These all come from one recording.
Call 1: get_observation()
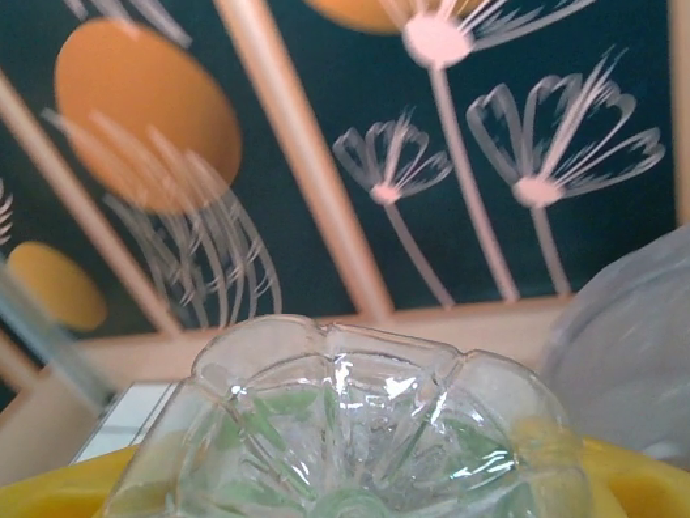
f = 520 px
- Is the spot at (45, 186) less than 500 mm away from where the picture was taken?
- No
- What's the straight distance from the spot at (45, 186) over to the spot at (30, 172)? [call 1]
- 25 mm
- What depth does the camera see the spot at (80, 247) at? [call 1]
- 741 mm
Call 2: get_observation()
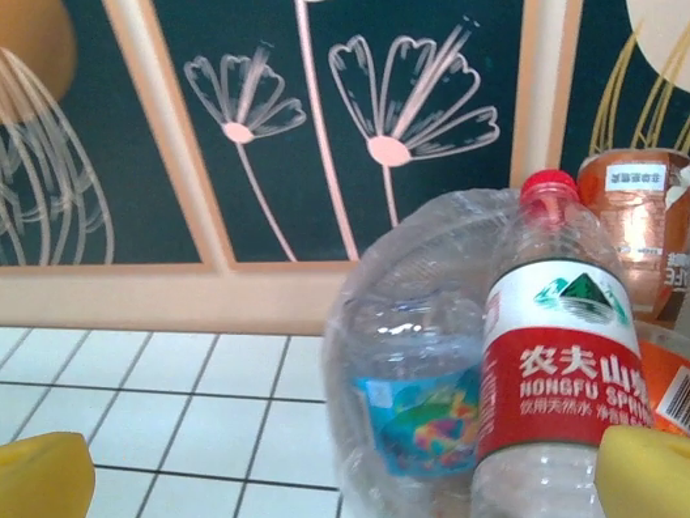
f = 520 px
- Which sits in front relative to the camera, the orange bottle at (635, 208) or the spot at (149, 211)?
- The orange bottle at (635, 208)
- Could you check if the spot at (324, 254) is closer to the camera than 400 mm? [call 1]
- No
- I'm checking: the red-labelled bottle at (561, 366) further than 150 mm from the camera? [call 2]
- Yes
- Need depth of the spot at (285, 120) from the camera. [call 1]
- 527 mm
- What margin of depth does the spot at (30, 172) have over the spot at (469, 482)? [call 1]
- 594 mm
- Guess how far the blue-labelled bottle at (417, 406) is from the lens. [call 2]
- 234 mm
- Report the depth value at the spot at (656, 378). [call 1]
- 326 mm
